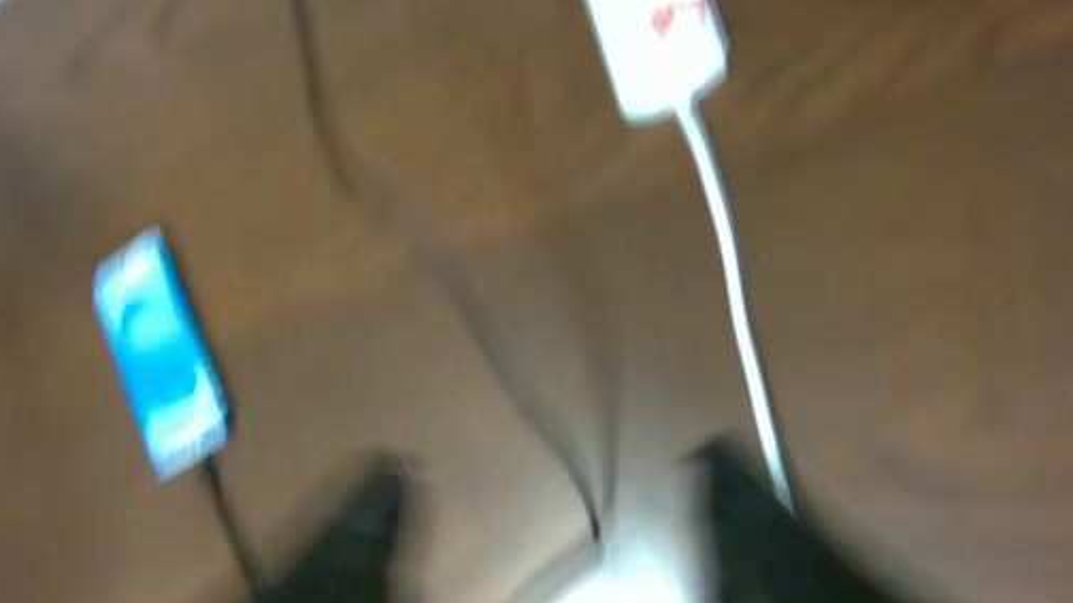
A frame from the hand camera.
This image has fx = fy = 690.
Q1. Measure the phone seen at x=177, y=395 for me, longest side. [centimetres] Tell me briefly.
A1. Lengthwise, the phone seen at x=177, y=395 comes in at around 17 centimeters.

